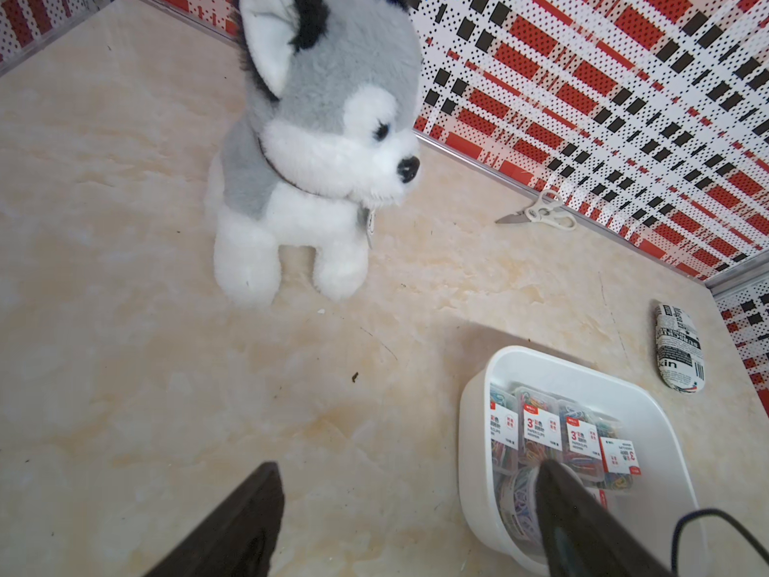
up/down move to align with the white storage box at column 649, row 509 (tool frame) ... down 26.3 cm
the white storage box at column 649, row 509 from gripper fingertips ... 39.7 cm
